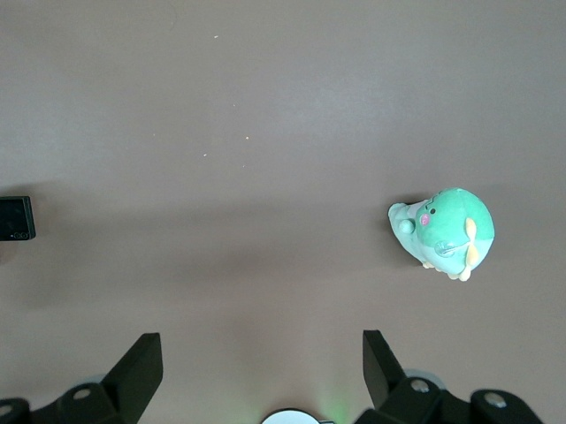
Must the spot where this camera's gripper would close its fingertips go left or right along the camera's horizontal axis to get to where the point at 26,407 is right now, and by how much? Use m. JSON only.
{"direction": "left", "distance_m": 0.067}

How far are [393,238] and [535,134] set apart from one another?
306 mm

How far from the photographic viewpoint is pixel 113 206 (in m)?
0.640

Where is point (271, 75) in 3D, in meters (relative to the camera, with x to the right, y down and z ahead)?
(-0.023, -0.239, 0.591)

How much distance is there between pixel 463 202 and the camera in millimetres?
463

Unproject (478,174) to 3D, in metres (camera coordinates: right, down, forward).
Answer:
(0.349, -0.071, 0.616)

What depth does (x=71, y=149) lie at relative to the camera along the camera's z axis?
622mm

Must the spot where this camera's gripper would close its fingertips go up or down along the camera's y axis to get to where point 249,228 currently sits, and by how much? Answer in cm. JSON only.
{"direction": "up", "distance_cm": 3.2}

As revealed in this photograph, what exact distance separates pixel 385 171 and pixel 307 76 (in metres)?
0.218

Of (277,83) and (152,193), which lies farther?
(152,193)

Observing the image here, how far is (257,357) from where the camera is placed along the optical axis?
27.29 inches

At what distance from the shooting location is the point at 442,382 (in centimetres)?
69.6

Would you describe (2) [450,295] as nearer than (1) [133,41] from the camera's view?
No

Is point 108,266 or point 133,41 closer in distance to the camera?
point 133,41

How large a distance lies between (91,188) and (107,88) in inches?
7.24

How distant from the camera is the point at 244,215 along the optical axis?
63.9 centimetres

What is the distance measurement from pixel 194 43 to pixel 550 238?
739 millimetres

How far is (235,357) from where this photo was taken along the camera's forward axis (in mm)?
694

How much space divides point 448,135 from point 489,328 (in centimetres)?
38.9

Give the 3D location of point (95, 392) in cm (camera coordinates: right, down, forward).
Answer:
(-5.9, 5.5, 10.5)

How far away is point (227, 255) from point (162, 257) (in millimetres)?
127

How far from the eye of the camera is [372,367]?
134 mm

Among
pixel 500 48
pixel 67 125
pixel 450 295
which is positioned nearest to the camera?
pixel 500 48

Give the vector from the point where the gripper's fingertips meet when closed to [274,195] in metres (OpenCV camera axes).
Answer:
(-0.009, -0.092, 0.467)

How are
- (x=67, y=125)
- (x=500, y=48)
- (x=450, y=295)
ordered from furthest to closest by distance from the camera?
1. (x=450, y=295)
2. (x=67, y=125)
3. (x=500, y=48)

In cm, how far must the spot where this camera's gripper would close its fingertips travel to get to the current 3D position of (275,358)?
57.9

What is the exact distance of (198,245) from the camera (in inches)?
25.64
